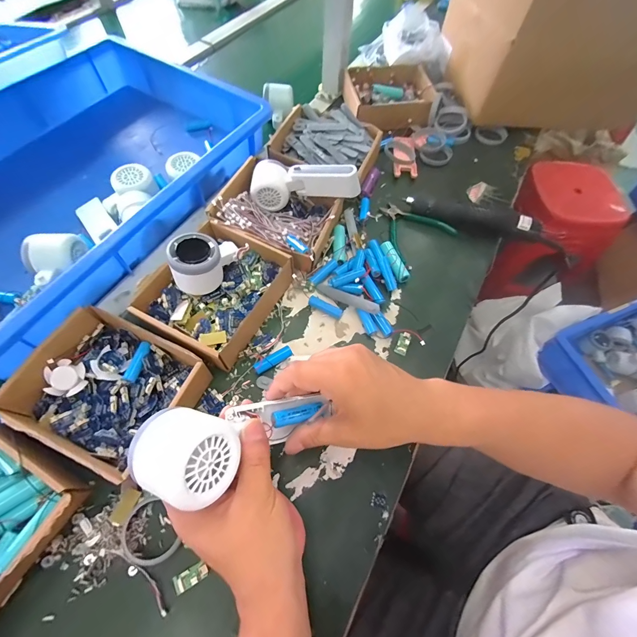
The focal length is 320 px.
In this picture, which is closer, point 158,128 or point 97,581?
point 97,581

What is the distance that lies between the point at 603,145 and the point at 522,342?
3.058ft

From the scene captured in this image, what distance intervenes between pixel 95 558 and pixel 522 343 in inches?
36.33

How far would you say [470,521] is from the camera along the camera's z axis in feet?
1.46

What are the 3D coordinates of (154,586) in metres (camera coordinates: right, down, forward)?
(-0.155, 0.253, 0.300)

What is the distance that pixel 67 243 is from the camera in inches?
16.50

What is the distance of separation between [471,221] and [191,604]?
582 millimetres

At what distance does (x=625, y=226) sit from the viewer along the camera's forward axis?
1.01m

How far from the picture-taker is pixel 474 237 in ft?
1.60

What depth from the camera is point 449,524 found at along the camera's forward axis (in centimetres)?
46.1

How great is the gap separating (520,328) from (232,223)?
32.80 inches

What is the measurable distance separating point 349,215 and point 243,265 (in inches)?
7.71

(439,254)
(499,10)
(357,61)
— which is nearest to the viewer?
(439,254)

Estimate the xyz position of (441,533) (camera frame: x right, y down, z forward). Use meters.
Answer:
(0.175, 0.306, 0.454)

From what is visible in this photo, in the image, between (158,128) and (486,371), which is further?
(486,371)

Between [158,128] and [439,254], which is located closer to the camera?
[439,254]

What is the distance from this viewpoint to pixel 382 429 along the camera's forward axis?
10.22 inches

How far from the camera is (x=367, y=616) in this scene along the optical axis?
423 millimetres

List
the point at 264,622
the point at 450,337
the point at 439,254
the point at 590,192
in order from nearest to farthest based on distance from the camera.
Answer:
1. the point at 264,622
2. the point at 450,337
3. the point at 439,254
4. the point at 590,192

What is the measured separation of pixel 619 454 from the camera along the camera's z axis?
0.31 m

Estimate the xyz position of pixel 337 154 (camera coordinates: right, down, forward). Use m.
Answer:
(0.032, -0.276, 0.535)

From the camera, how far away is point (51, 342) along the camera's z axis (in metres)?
0.36

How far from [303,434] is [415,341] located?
0.21 meters
